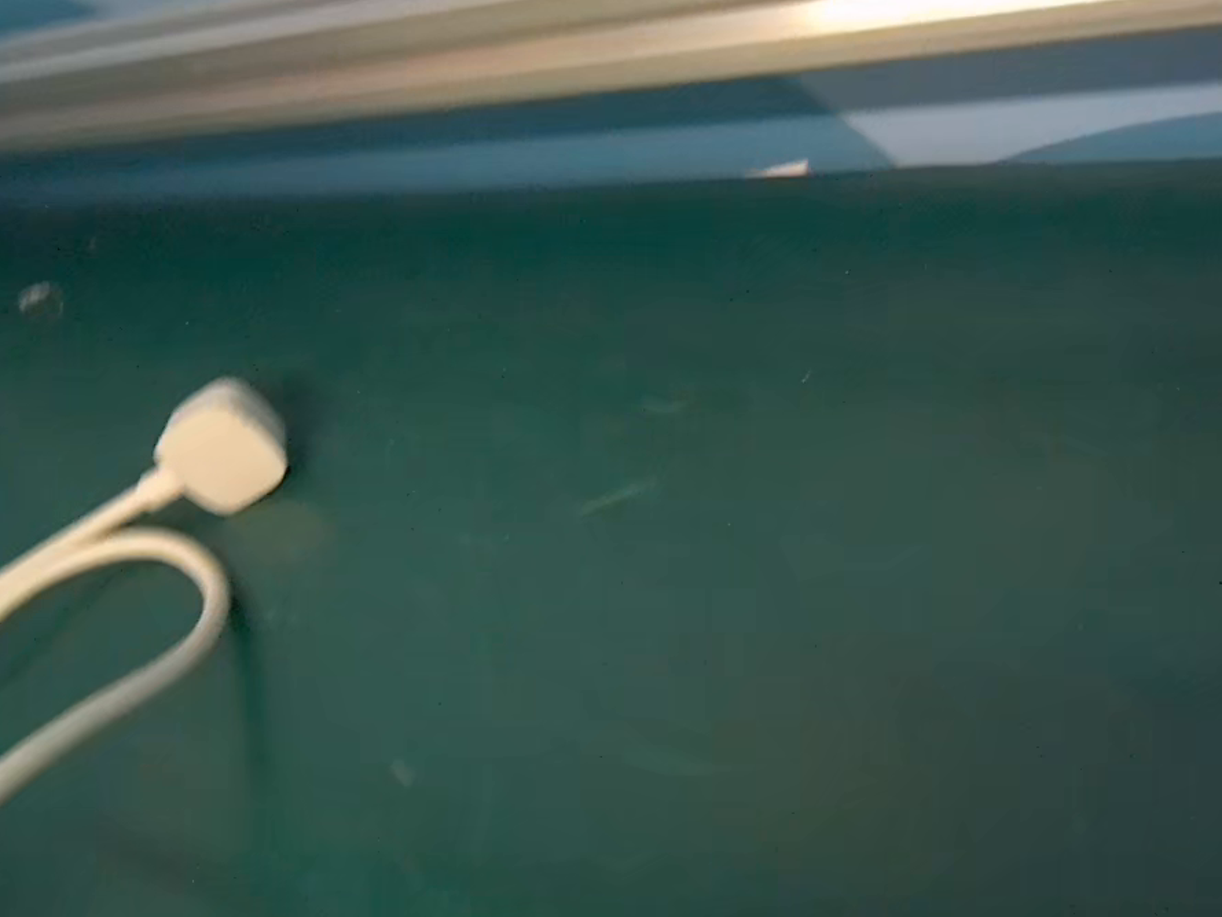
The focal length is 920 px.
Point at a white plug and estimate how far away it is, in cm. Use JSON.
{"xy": [221, 453], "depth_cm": 30.0}
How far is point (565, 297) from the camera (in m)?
0.315
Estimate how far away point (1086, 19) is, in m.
0.209
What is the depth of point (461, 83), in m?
0.283
